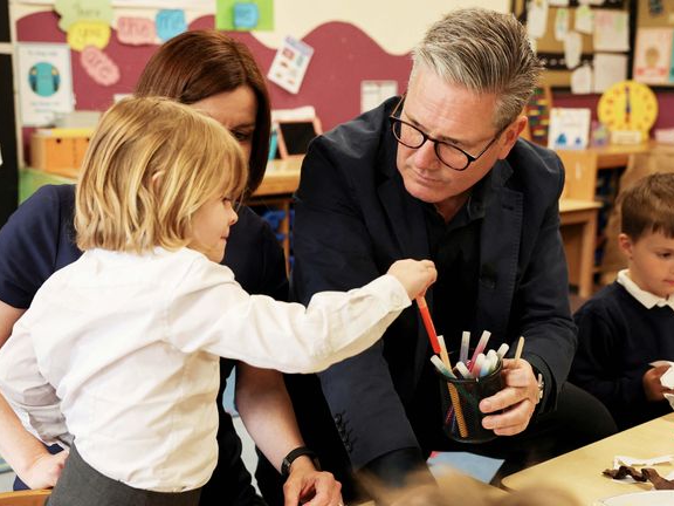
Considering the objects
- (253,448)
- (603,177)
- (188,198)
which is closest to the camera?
(188,198)

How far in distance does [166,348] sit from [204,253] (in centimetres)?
15

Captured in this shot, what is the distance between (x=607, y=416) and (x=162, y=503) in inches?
44.1

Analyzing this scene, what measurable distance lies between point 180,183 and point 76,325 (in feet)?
0.74

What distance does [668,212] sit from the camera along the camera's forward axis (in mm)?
2222

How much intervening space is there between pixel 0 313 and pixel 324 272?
57cm

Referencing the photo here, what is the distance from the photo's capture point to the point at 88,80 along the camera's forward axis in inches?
148

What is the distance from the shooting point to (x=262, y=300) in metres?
1.10

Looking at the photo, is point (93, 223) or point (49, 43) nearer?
point (93, 223)

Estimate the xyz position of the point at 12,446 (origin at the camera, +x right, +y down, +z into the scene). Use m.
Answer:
(-0.49, 0.29, 1.31)

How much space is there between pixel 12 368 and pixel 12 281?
19 cm

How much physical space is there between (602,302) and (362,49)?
2.69 meters

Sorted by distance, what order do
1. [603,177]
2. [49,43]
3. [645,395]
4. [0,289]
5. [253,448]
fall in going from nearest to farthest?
1. [0,289]
2. [645,395]
3. [253,448]
4. [49,43]
5. [603,177]

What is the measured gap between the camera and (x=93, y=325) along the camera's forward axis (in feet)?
3.66

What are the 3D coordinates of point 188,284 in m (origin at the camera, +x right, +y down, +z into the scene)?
(-0.18, 0.04, 1.06)

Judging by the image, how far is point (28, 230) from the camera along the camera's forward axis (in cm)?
141

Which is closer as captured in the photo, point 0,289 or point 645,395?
point 0,289

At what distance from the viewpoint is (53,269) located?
1408 millimetres

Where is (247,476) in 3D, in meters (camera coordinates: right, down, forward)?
(-0.17, 0.42, 1.64)

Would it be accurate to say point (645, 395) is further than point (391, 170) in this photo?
Yes

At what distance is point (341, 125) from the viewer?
1.78m

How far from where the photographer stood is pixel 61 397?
1207 millimetres

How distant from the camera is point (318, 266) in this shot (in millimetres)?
1631
